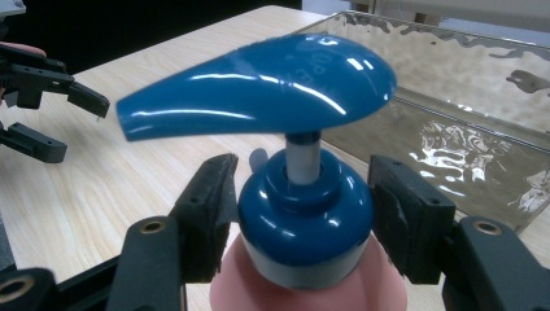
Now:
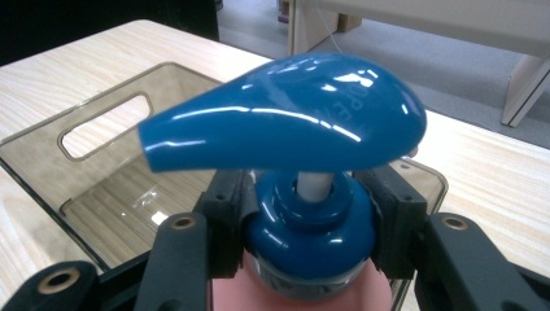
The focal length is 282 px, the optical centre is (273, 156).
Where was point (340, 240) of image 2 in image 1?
moved
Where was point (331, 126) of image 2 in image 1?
moved
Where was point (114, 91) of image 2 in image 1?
[314, 26]
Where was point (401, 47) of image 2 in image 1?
hidden
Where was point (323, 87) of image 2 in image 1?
moved
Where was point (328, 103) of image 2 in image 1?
moved
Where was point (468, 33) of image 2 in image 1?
out of view
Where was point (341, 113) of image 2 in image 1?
moved
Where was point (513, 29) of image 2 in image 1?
out of view
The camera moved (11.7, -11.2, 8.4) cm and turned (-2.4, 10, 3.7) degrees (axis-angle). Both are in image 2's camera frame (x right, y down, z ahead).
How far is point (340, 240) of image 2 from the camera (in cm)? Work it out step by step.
Same point in image 1: it moved, so can't triangulate
Depth: about 7.3 cm
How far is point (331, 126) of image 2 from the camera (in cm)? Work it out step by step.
Same point in image 1: it moved, so can't triangulate
Depth: about 5.2 cm
